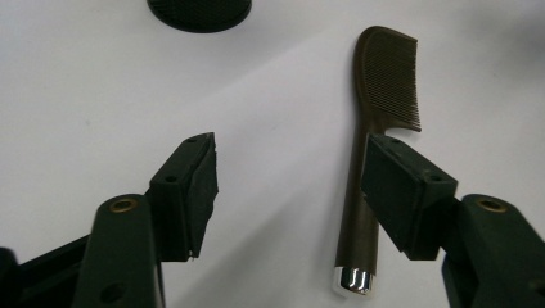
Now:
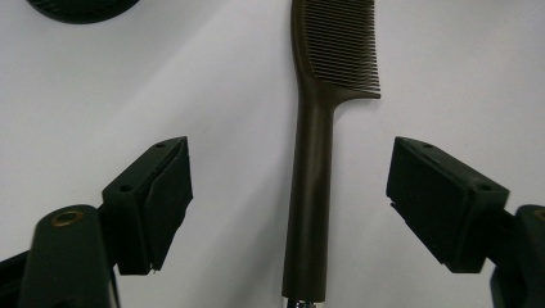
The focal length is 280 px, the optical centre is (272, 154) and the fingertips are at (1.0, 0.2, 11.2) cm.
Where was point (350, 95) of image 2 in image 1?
[396, 123]
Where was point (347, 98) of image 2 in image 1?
[394, 125]
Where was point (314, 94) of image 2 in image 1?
[369, 115]
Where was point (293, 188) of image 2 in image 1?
[349, 184]
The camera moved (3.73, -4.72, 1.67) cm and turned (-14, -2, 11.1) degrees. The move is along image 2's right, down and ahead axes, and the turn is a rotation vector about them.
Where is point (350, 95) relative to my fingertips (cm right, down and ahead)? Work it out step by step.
Same point in image 1: (396, 123)
Lens distortion: small
With the camera's turn undone = (396, 123) rotated by (14, 2, -11.1) degrees = (401, 22)
Shift in y = 22 - 95 = -73 px
Pixels from centre = 22 - 154 = -132 px
Depth = (focal length · move down - pixels from centre · move ahead) / shift = (280 · (-4.72) - (-132) · 1.67) / (-73) = (-1321.6 - (-220.44)) / (-73) = -1101.16 / (-73) = 15.1 cm
Right of the camera = (x - centre x) · depth / focal length = (350 - 272) · 15.1 / 280 = 4.2 cm
Down from the camera = (y - centre y) · depth / focal length = (95 - 154) · 15.1 / 280 = -3.2 cm
From the fingertips = (right, down, depth) - fingertips = (4.2, -3.2, 15.1) - (1.0, 0.2, 11.2) = (3.2, -3.4, 3.9) cm
If I closed now, would that point be between the fingertips? no
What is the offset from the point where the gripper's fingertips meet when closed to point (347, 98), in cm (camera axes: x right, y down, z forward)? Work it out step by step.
Same point in image 1: (394, 125)
Lens distortion: small
With the camera's turn undone = (394, 125) rotated by (14, 2, -11.1) degrees = (399, 25)
Shift in y = 25 - 98 = -73 px
Pixels from centre = 25 - 154 = -129 px
Depth = (focal length · move down - pixels from centre · move ahead) / shift = (280 · (-4.72) - (-129) · 1.67) / (-73) = (-1321.6 - (-215.43)) / (-73) = -1106.17 / (-73) = 15.2 cm
Right of the camera = (x - centre x) · depth / focal length = (347 - 272) · 15.2 / 280 = 4.1 cm
Down from the camera = (y - centre y) · depth / focal length = (98 - 154) · 15.2 / 280 = -3.0 cm
From the fingertips = (right, down, depth) - fingertips = (4.1, -3.0, 15.2) - (1.0, 0.2, 11.2) = (3.1, -3.2, 4.0) cm
If I closed now, would that point be between the fingertips? no
